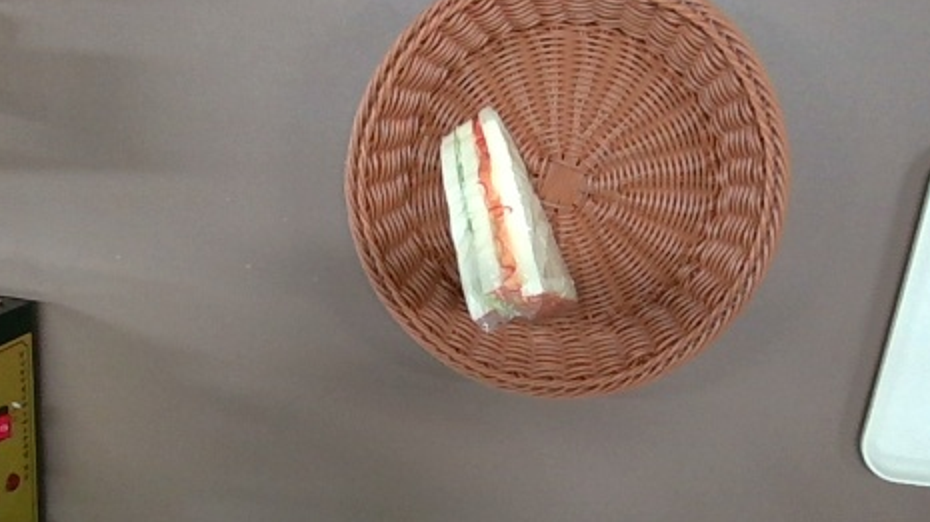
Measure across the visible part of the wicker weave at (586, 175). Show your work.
Physical size ≈ 29.0 cm
Edges: (347, 175), (787, 175)
Size in the image = 787 - 347 = 440 px
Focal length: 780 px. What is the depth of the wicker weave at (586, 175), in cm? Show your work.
Distance = focal length · physical size / size in the image = 780 · 29.0 / 440 = 51.4 cm
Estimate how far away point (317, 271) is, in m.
0.600
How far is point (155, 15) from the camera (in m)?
0.557
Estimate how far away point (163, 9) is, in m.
0.556
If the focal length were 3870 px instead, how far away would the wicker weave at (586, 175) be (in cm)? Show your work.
Distance = focal length · physical size / size in the image = 3870 · 29.0 / 440 = 255.1 cm
